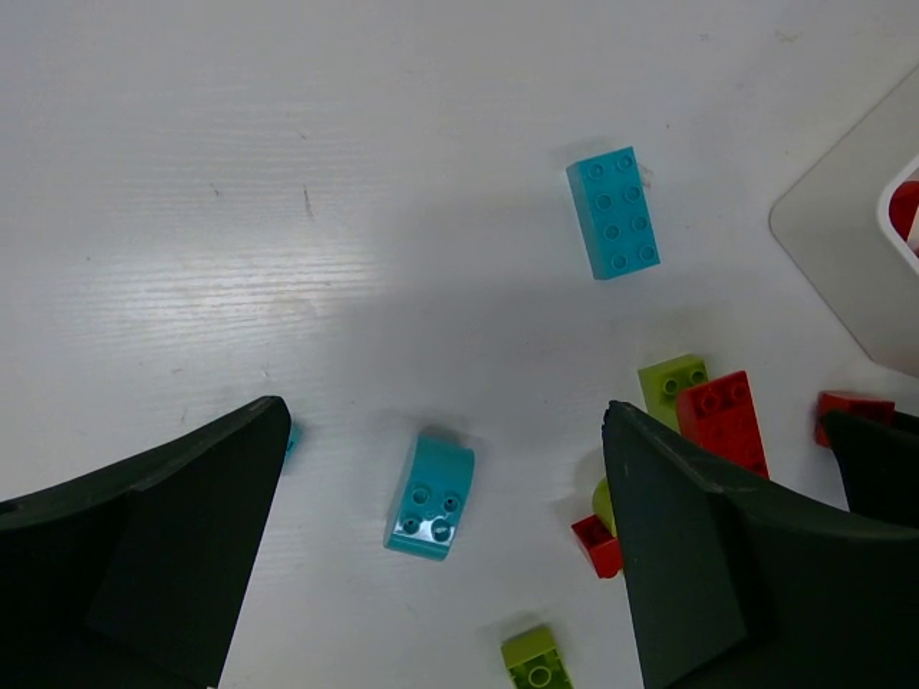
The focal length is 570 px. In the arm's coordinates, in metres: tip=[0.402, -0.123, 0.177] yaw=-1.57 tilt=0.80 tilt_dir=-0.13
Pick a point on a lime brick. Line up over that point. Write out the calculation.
Lime brick: pixel (672, 381)
Where the gripper would land: (411, 354)
Offset right in the image ≈ 0.141 m
Offset up in the image ≈ -0.014 m
Image right, in the arm's axes = (cos(yaw), sin(yaw)) = (cos(-1.57), sin(-1.57)) = (0.001, -1.000)
Image up, in the arm's axes = (-sin(yaw), cos(yaw)) = (1.000, 0.001)
Move = offset right × image right + offset up × image up = 0.141 × (0.001, -1.000) + (-0.014) × (1.000, 0.001) = (-0.014, -0.141) m
New position = tip + move = (0.402, -0.123) + (-0.014, -0.141) = (0.388, -0.264) m
Length of the move = √((-0.014)² + (-0.141)²) = 0.142 m
Lined up before moving (within 0.02 m)? 0.142 ≥ 0.02, so no
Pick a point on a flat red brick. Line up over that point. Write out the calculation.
Flat red brick: pixel (722, 421)
Where the gripper would land: (411, 354)
Offset right in the image ≈ 0.149 m
Offset up in the image ≈ -0.028 m
Image right, in the arm's axes = (cos(yaw), sin(yaw)) = (cos(-1.57), sin(-1.57)) = (0.001, -1.000)
Image up, in the arm's axes = (-sin(yaw), cos(yaw)) = (1.000, 0.001)
Move = offset right × image right + offset up × image up = 0.149 × (0.001, -1.000) + (-0.028) × (1.000, 0.001) = (-0.028, -0.149) m
New position = tip + move = (0.402, -0.123) + (-0.028, -0.149) = (0.374, -0.272) m
Length of the move = √((-0.028)² + (-0.149)²) = 0.152 m
Lined up before moving (within 0.02 m)? 0.152 ≥ 0.02, so no
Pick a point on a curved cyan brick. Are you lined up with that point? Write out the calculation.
Curved cyan brick: pixel (434, 495)
Where the gripper would land: (411, 354)
Offset right in the image ≈ 0.010 m
Offset up in the image ≈ -0.068 m
Image right, in the arm's axes = (cos(yaw), sin(yaw)) = (cos(-1.57), sin(-1.57)) = (0.001, -1.000)
Image up, in the arm's axes = (-sin(yaw), cos(yaw)) = (1.000, 0.001)
Move = offset right × image right + offset up × image up = 0.010 × (0.001, -1.000) + (-0.068) × (1.000, 0.001) = (-0.068, -0.010) m
New position = tip + move = (0.402, -0.123) + (-0.068, -0.010) = (0.334, -0.133) m
Length of the move = √((-0.068)² + (-0.010)²) = 0.069 m
Lined up (within 0.02 m)? 0.069 ≥ 0.02, so no
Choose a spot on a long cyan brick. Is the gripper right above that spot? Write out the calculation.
Long cyan brick: pixel (616, 214)
Where the gripper would land: (411, 354)
Offset right in the image ≈ 0.106 m
Offset up in the image ≈ 0.074 m
Image right, in the arm's axes = (cos(yaw), sin(yaw)) = (cos(-1.57), sin(-1.57)) = (0.001, -1.000)
Image up, in the arm's axes = (-sin(yaw), cos(yaw)) = (1.000, 0.001)
Move = offset right × image right + offset up × image up = 0.106 × (0.001, -1.000) + 0.074 × (1.000, 0.001) = (0.074, -0.106) m
New position = tip + move = (0.402, -0.123) + (0.074, -0.106) = (0.476, -0.229) m
Length of the move = √(0.074² + (-0.106)²) = 0.129 m
Lined up (within 0.02 m)? 0.129 ≥ 0.02, so no
